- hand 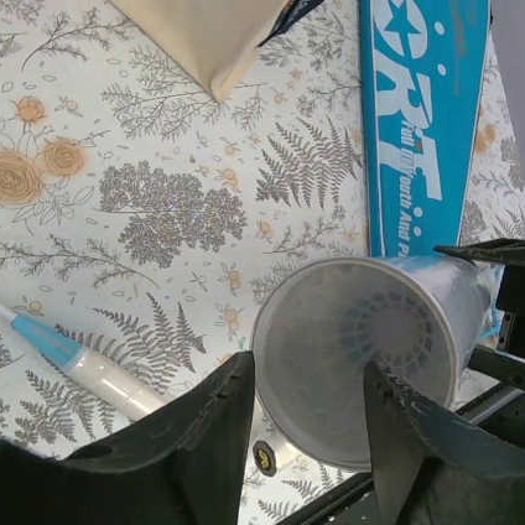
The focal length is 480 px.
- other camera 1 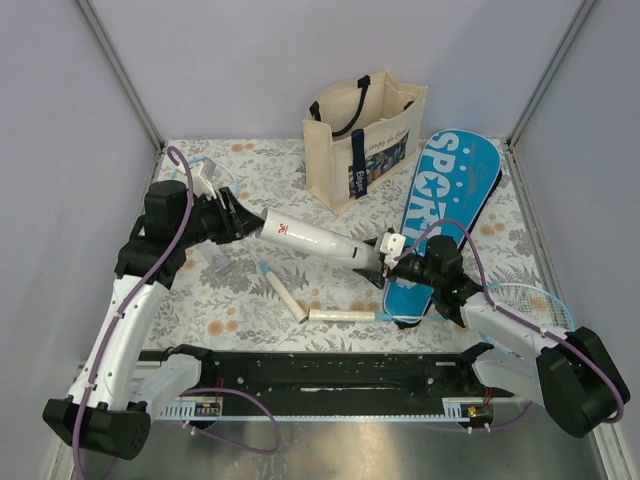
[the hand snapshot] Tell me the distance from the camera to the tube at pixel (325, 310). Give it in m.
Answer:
Close to 0.17 m.
